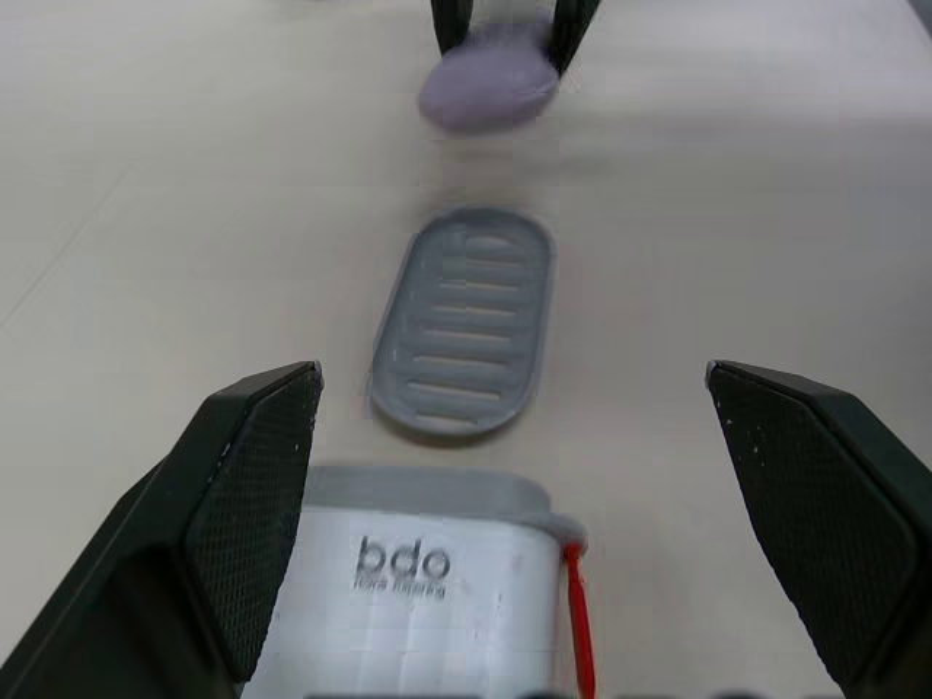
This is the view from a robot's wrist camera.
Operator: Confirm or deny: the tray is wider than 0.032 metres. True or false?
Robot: True
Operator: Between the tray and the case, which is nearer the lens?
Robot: Of the case and the tray, the camera is closer to the case.
